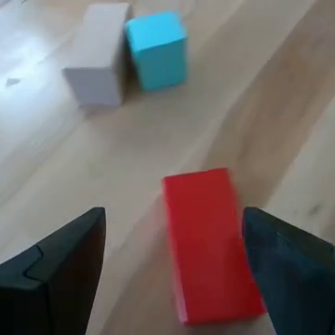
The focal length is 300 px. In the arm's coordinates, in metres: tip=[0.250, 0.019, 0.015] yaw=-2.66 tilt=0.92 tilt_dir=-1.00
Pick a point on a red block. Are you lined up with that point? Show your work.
Red block: pixel (211, 244)
Where the gripper would land if it went straight down: (179, 237)
Offset right in the picture: about 0.013 m
Offset up in the picture: about -0.003 m
Picture right, in the arm's axes = (cos(yaw), sin(yaw)) = (cos(-2.66), sin(-2.66)) = (-0.886, -0.463)
Picture up, in the arm's axes = (-sin(yaw), cos(yaw)) = (0.463, -0.886)
Move = offset right * picture right + offset up * picture up = 0.013 * (-0.886, -0.463) + (-0.003) * (0.463, -0.886) = (-0.013, -0.003) m
Target = tip + move = (0.250, 0.019) + (-0.013, -0.003) = (0.237, 0.016) m
Distance to move = sqrt((-0.013)^2 + (-0.003)^2) = 0.013 m
Lined up (within 0.02 m)? 0.013 < 0.02, so yes
